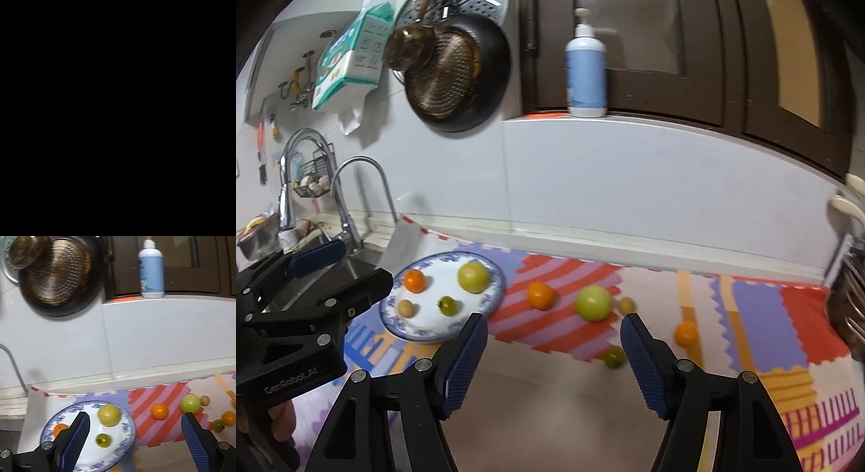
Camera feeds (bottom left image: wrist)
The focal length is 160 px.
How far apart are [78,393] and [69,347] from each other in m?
0.136

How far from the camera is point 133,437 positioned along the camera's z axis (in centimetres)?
27.5

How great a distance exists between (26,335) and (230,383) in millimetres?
616

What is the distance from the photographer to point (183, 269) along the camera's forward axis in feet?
1.285

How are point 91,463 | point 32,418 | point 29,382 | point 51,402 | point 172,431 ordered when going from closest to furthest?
point 91,463 → point 172,431 → point 32,418 → point 51,402 → point 29,382

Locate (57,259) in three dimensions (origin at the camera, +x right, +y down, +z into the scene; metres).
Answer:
(-0.134, -0.206, 0.280)

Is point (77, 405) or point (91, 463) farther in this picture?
point (77, 405)

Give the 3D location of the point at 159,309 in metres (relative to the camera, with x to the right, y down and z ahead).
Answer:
(0.099, -0.111, 0.373)

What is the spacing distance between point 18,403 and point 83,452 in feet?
1.100

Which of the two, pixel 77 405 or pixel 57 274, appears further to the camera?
pixel 77 405

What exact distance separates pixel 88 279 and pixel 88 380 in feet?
0.883

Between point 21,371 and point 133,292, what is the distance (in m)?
0.410

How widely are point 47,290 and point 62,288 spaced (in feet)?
0.121

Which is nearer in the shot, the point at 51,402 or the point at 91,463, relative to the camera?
the point at 91,463

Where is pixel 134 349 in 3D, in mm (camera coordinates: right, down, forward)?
(43, -11, 414)

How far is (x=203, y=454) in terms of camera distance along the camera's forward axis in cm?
6.0

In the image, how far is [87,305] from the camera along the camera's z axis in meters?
0.363

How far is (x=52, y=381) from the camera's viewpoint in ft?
1.459

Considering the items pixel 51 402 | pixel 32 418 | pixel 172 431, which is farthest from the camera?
pixel 51 402

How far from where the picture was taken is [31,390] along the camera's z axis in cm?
35.6

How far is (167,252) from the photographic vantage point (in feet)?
1.253

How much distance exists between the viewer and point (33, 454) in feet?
0.206

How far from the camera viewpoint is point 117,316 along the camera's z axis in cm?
38.0
